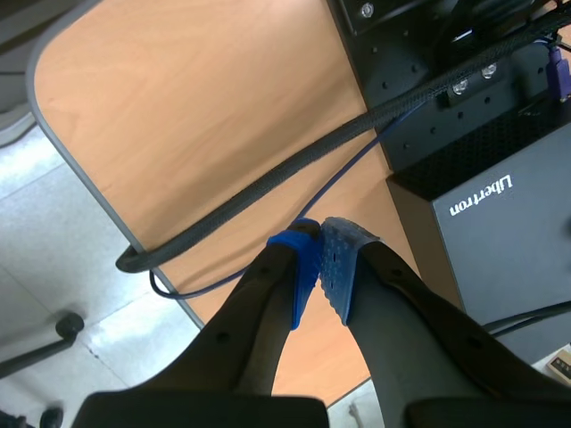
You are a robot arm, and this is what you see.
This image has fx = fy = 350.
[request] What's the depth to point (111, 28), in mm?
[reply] Maybe 252mm.
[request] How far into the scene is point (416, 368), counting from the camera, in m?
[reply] Around 0.075m.
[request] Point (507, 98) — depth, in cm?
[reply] The camera is 33.5cm from point (507, 98).
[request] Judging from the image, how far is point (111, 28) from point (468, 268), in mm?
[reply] About 344mm.
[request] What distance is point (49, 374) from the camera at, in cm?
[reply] Somewhere near 113.3cm.
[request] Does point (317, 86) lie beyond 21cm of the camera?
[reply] yes
